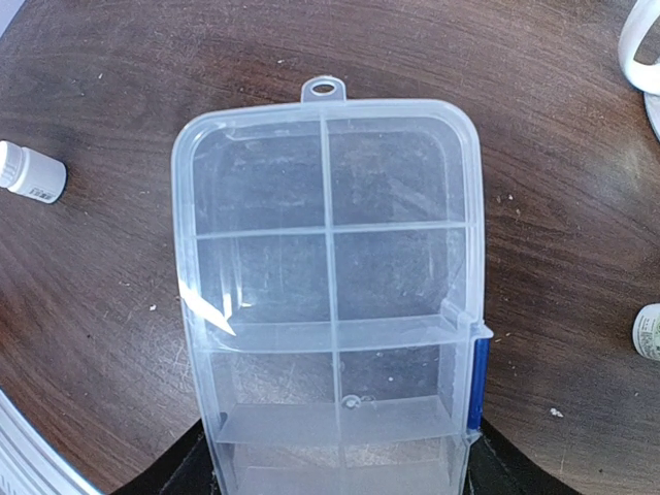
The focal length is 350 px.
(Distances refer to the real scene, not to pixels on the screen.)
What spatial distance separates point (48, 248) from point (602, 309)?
0.356 metres

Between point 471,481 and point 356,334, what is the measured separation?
0.181 ft

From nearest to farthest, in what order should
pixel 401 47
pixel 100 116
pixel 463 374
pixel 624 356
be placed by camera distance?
pixel 463 374 → pixel 624 356 → pixel 401 47 → pixel 100 116

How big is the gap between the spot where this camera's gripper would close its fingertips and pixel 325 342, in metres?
0.033

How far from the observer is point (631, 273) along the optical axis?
0.141 meters

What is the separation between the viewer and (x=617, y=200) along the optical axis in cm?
14.8

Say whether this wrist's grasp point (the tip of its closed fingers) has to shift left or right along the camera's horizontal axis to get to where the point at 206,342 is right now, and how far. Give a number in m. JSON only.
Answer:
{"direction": "left", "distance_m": 0.031}

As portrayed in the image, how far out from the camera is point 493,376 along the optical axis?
0.147 meters

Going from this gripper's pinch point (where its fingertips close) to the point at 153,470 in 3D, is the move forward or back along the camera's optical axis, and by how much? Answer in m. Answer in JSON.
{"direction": "back", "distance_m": 0.033}

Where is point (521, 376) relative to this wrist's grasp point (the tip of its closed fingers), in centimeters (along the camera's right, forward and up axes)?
(8.8, 5.2, -0.9)

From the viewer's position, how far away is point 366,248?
0.268ft

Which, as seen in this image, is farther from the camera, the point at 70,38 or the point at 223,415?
the point at 70,38

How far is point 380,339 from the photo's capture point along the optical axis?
3.23 inches

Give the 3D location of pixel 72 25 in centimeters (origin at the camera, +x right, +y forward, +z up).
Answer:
(-27.5, 24.3, 23.0)

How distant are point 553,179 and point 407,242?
12.5 centimetres

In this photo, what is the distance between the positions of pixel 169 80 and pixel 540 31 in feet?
0.810

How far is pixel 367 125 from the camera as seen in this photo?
0.079m

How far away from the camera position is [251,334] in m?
0.081

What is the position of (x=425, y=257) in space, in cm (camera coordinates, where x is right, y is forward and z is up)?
(2.2, 8.3, -0.3)

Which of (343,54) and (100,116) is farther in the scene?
(100,116)

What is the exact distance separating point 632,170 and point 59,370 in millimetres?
392

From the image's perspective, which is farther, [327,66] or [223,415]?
[327,66]

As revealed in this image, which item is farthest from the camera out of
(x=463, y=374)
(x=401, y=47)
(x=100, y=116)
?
(x=100, y=116)

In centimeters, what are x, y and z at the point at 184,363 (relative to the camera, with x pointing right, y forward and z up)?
(-8.2, 17.0, -6.4)

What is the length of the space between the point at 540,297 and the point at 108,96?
0.310 m

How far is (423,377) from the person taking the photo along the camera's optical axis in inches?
3.43

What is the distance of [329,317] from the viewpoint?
0.272 ft
